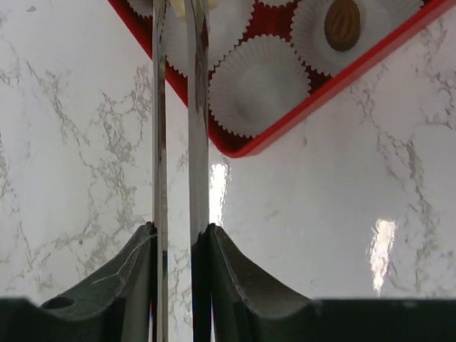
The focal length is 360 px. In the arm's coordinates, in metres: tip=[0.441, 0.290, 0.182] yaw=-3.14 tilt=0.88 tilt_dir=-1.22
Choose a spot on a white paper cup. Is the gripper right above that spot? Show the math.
White paper cup: pixel (261, 82)
Going straight down, the gripper lands at: (257, 199)
Offset right in the picture ≈ 0.006 m
Offset up in the picture ≈ 0.094 m
Picture right, in the arm's axes = (cos(yaw), sin(yaw)) = (cos(-3.14), sin(-3.14)) = (-1.000, -0.002)
Picture up, in the arm's axes = (-sin(yaw), cos(yaw)) = (0.002, -1.000)
Move = offset right * picture right + offset up * picture up = 0.006 * (-1.000, -0.002) + 0.094 * (0.002, -1.000) = (-0.006, -0.094) m
Target = tip + move = (0.441, 0.290) + (-0.006, -0.094) = (0.435, 0.196) m
Distance to move = sqrt((-0.006)^2 + (-0.094)^2) = 0.094 m
Lined up (within 0.02 m)? 0.094 >= 0.02, so no
